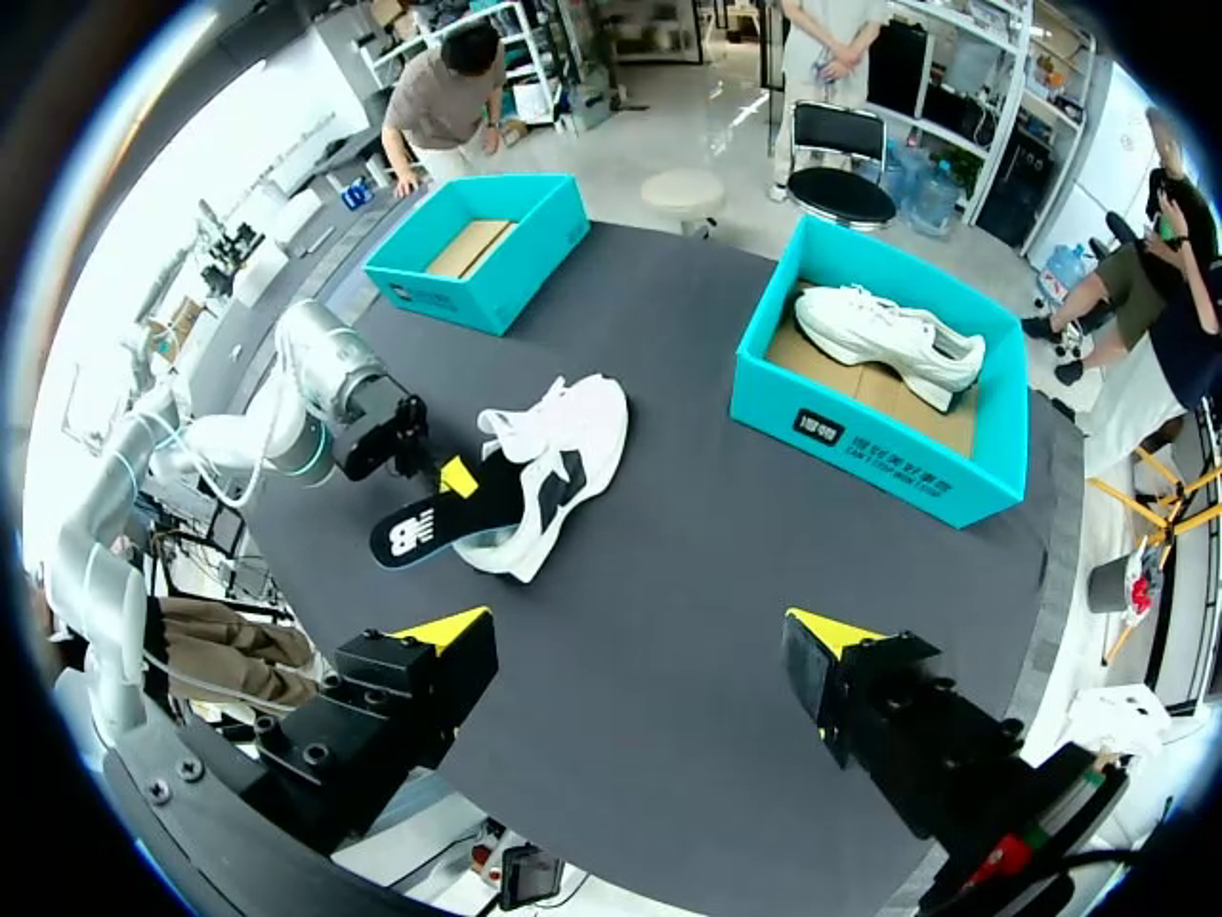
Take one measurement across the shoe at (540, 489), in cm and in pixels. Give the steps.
Actual size ≈ 25.5 cm
Edges: (523, 581), (561, 379)
Apparent size = √((561 - 523)² + (581 - 379)²) = 206 px
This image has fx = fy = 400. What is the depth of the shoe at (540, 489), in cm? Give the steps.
Depth = focal length · actual size / apparent size = 400 · 25.5 / 206 = 49.5 cm
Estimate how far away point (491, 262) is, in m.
0.52
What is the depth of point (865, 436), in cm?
38.3
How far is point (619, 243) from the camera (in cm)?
66.9
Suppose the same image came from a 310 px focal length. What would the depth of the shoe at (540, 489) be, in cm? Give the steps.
Depth = focal length · actual size / apparent size = 310 · 25.5 / 206 = 38.4 cm
